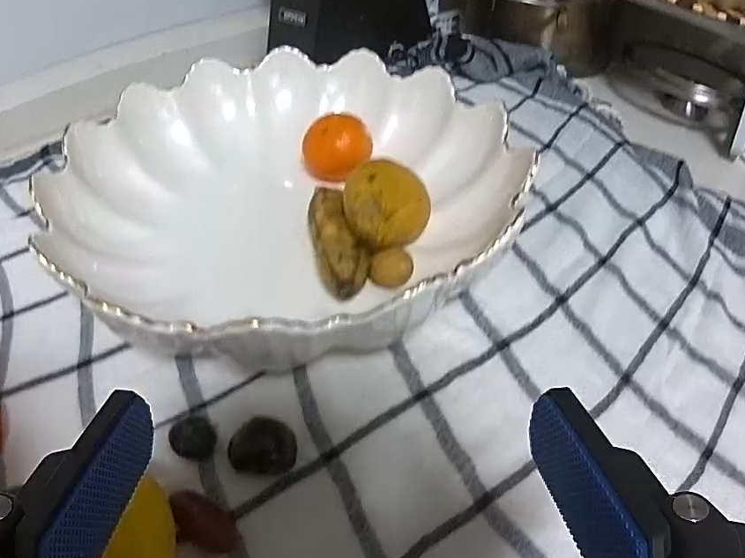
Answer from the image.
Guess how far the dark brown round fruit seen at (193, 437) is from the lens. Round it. 22cm.
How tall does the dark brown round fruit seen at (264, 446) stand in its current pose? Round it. 2cm.
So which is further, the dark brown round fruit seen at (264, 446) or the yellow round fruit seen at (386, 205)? The yellow round fruit.
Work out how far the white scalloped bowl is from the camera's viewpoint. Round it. 35cm.
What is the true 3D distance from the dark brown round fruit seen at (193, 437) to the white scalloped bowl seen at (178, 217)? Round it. 17cm.
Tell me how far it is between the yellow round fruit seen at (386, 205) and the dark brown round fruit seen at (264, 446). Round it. 13cm.
